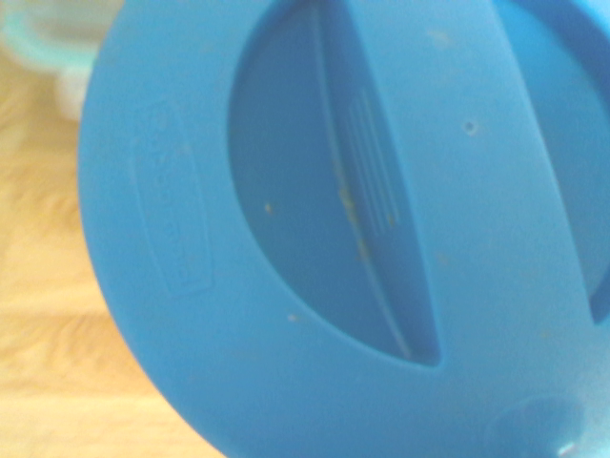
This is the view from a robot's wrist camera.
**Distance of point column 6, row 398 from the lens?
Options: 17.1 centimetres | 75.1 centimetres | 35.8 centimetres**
35.8 centimetres

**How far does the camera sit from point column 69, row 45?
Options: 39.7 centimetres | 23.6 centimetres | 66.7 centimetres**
39.7 centimetres

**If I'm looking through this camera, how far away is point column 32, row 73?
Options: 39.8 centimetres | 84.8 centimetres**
39.8 centimetres

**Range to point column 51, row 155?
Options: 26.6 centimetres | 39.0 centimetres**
39.0 centimetres

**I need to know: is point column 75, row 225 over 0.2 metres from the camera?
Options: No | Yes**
Yes

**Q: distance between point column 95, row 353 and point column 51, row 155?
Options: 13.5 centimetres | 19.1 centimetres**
13.5 centimetres

